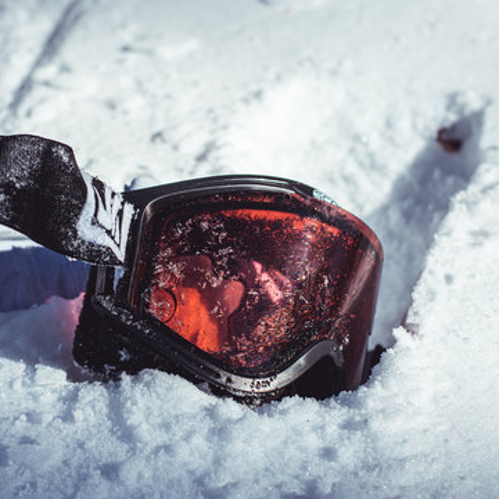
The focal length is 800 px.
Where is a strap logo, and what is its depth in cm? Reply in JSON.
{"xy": [104, 218], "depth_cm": 43.9}
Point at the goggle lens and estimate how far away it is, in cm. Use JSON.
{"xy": [255, 282], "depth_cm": 48.6}
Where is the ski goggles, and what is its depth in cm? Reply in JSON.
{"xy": [143, 257], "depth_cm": 47.9}
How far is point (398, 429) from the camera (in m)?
0.439
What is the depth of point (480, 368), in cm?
47.5
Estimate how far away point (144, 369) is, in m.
0.470
